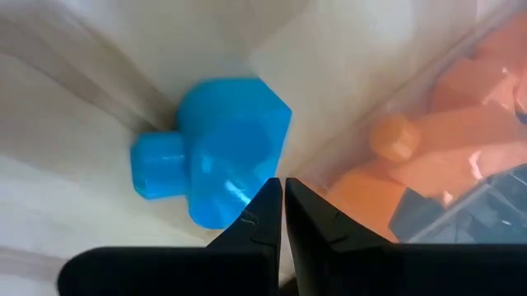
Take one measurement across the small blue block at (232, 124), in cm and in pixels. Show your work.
Physical size ≈ 6.3 cm
Edges: (169, 196), (267, 86)
Size in pixels = sqrt((267 - 169)^2 + (196 - 86)^2) = 147 px
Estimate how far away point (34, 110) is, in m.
0.097
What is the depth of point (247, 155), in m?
0.108
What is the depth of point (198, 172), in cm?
10.2
